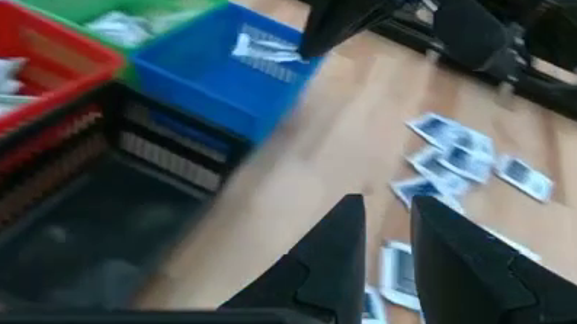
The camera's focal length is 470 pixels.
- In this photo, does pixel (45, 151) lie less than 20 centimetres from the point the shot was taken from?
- No.
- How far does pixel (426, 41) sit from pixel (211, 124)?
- Approximately 407 millimetres.
